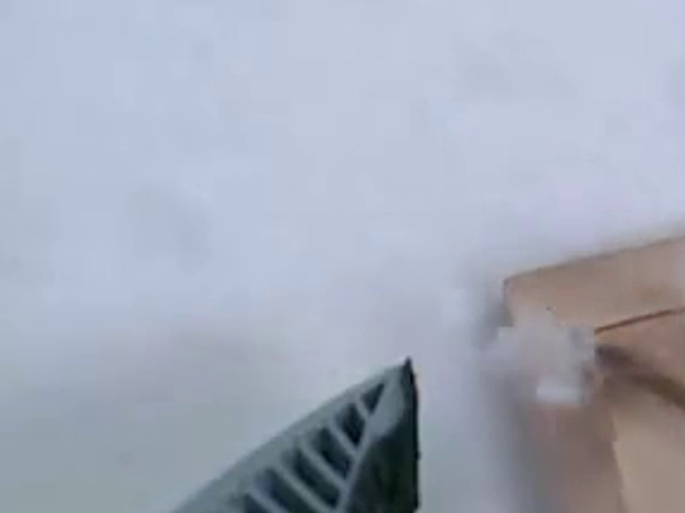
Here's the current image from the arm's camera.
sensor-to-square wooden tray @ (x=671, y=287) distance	13.5 centimeters
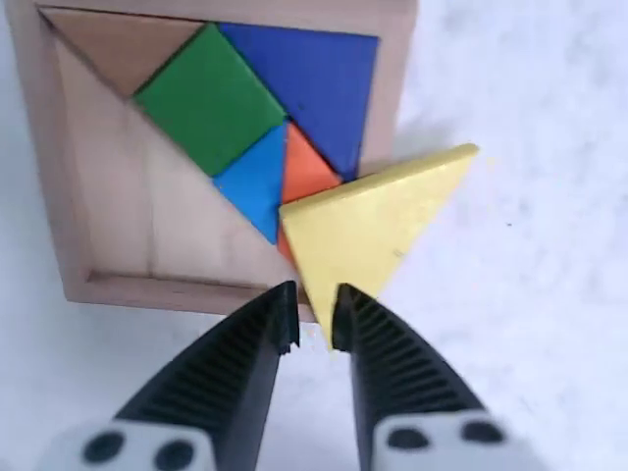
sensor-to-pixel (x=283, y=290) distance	12.5 centimeters
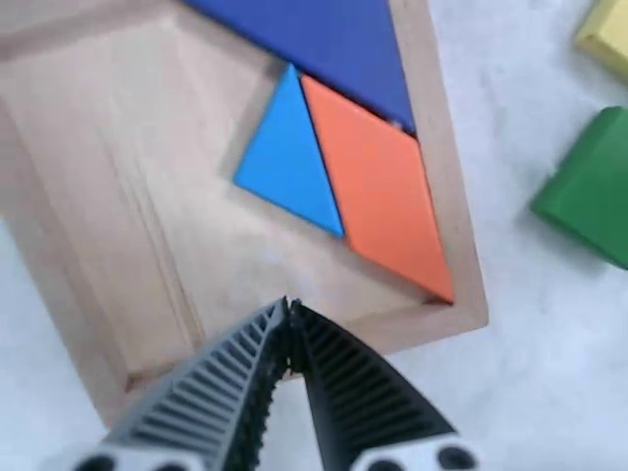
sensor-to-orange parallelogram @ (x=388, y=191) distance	11.3 centimeters
